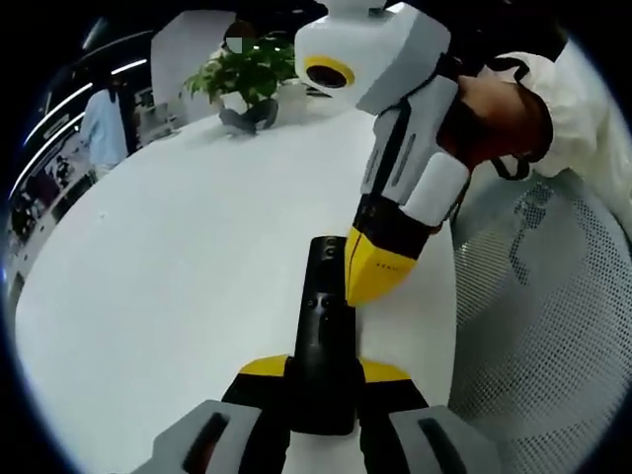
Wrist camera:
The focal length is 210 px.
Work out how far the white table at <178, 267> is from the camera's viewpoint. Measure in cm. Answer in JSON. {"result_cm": 16.9}
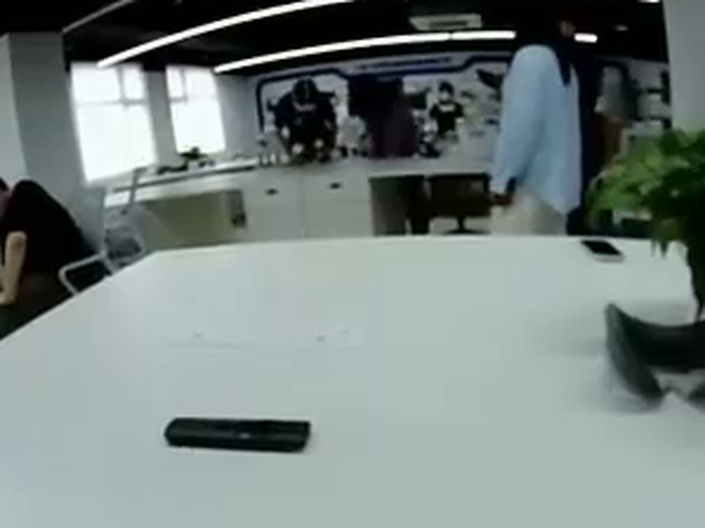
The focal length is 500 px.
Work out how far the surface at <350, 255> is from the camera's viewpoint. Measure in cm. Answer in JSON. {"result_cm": 105.3}
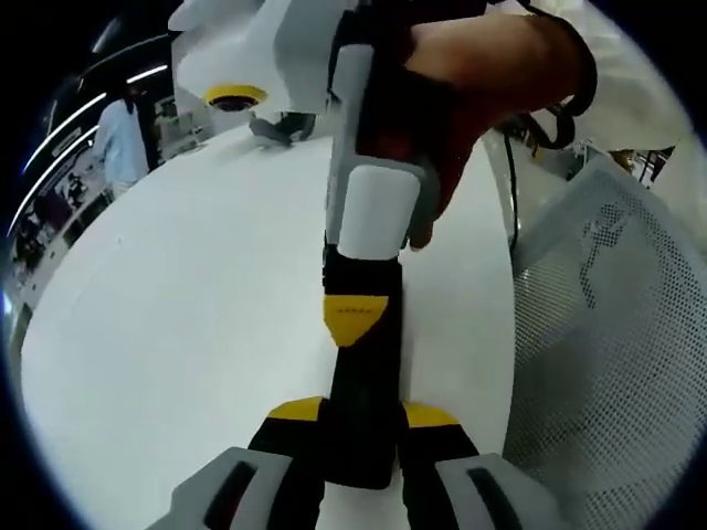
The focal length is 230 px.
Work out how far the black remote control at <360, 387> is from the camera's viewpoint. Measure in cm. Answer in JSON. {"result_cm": 11.0}
